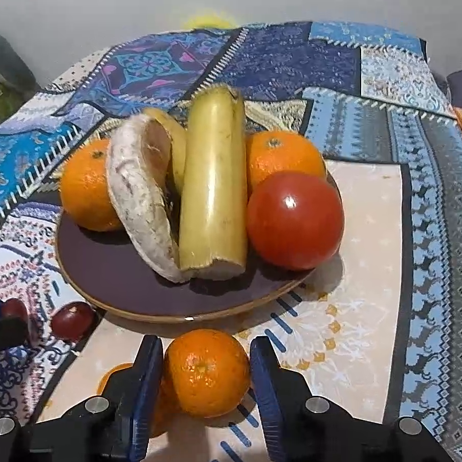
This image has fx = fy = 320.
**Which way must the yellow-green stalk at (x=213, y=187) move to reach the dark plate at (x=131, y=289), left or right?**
Left.

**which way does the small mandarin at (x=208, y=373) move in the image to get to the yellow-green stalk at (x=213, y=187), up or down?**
Up.

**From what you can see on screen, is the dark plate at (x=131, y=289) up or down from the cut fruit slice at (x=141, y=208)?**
Down.

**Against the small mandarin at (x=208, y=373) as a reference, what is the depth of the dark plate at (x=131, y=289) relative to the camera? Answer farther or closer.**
Farther.

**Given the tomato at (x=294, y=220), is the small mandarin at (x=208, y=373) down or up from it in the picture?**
Down.

